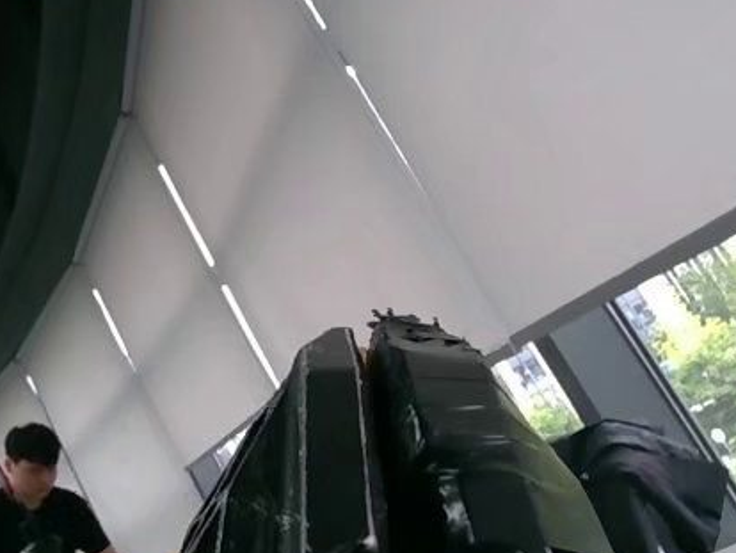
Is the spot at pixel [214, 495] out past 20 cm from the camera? Nope
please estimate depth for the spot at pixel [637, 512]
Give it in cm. Around 107.6 cm
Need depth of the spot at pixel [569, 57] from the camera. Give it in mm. Around 867 mm
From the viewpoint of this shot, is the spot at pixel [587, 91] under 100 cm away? Yep
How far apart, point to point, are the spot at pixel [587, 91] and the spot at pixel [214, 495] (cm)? Around 87.2 cm
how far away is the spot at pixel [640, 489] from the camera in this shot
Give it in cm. Around 108.8 cm
